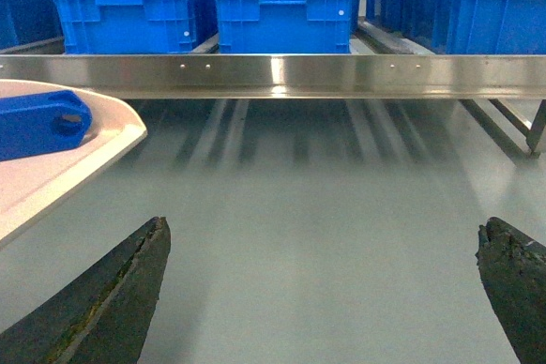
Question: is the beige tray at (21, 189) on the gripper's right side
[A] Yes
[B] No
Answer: [B] No

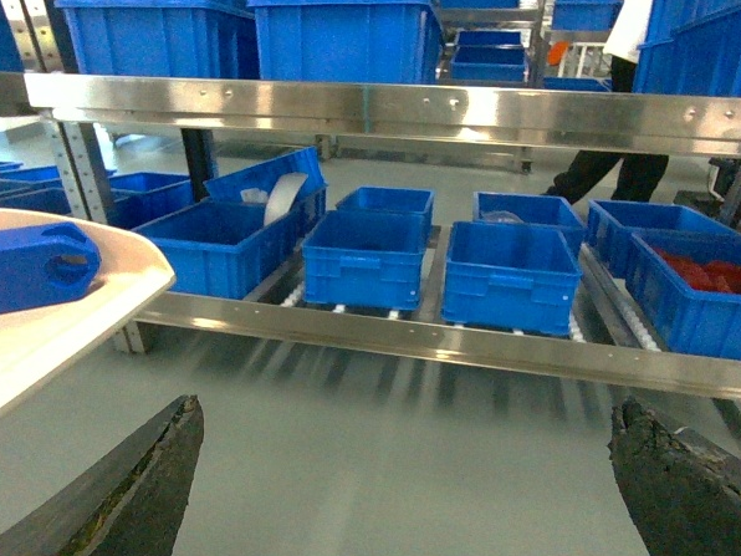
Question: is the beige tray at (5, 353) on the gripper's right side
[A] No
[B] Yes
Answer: [A] No

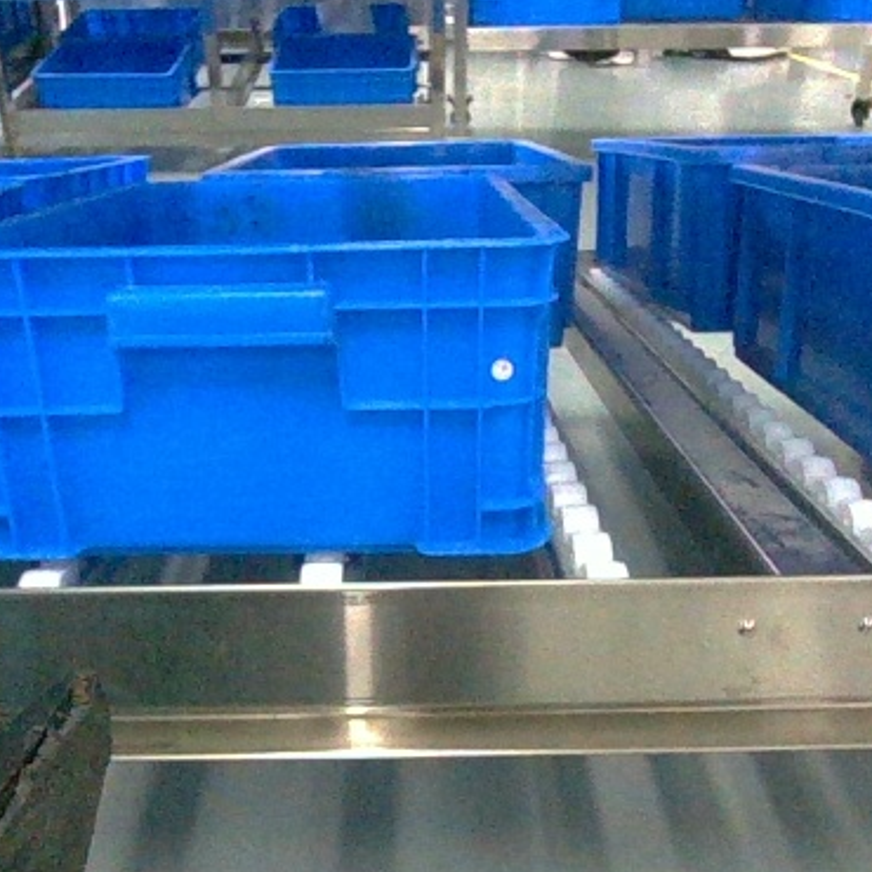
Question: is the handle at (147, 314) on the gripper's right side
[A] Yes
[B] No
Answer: [B] No

